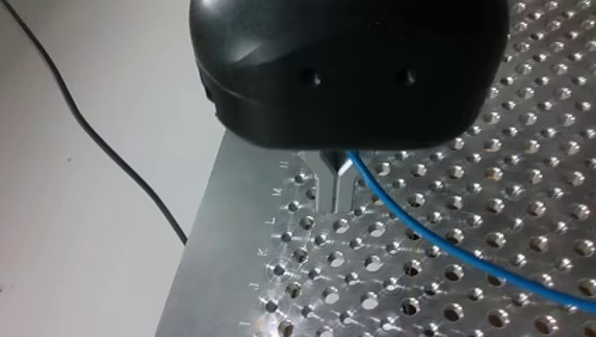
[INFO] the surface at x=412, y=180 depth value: 0.248m
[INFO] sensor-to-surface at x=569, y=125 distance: 0.245m
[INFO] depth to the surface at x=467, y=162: 0.247m
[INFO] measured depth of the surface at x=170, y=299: 0.240m
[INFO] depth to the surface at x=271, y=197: 0.262m
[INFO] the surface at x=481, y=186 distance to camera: 0.237m
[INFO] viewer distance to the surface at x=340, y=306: 0.220m
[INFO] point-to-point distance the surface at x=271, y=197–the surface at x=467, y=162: 0.117m
